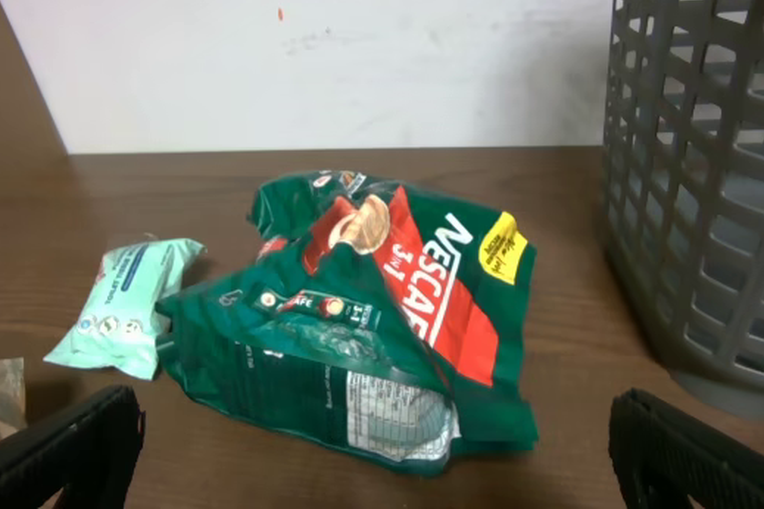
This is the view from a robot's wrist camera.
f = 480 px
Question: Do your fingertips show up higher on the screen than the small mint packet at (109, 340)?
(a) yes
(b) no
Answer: b

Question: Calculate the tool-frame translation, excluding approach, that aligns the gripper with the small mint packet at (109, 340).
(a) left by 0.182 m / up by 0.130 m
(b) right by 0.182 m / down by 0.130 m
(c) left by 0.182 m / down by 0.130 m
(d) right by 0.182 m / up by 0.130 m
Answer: c

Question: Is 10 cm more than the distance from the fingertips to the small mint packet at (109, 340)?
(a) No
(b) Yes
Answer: a

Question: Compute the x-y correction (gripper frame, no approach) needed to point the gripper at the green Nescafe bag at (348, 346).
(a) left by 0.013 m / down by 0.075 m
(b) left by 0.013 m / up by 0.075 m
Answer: a

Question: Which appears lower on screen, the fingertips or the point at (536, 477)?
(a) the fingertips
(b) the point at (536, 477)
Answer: b

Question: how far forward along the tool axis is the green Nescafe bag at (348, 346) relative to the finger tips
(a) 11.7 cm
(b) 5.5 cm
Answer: a

